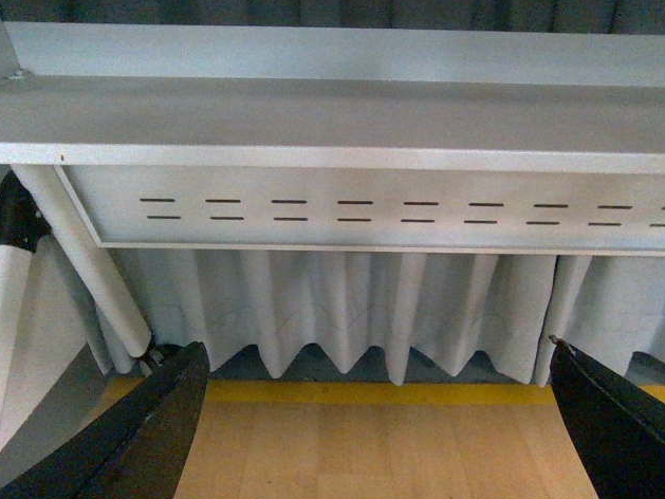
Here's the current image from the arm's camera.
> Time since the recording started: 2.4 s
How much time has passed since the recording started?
2.4 s
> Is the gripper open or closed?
The gripper is open.
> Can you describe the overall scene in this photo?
A pale table or worktop with a slotted panel along its front stands in front of a light, pleated curtain. Below it is a wood-look floor with a yellow band running across it. Two dark gripper fingers reach in from the lower corners.
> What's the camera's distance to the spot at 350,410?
77 centimetres
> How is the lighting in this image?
The lighting is rather dim, but the main shapes are still easy to see.
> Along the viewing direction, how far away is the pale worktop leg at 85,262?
55 centimetres
